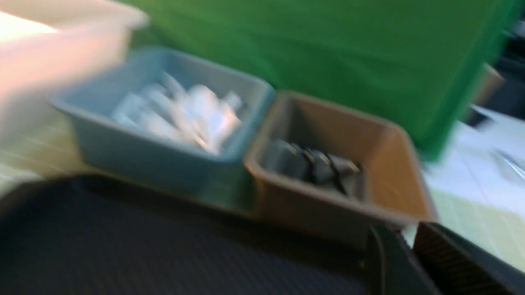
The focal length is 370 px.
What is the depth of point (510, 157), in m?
0.818
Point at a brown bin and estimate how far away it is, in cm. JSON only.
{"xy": [307, 121], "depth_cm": 61.2}
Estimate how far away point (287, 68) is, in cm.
63.0
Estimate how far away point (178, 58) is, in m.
0.619
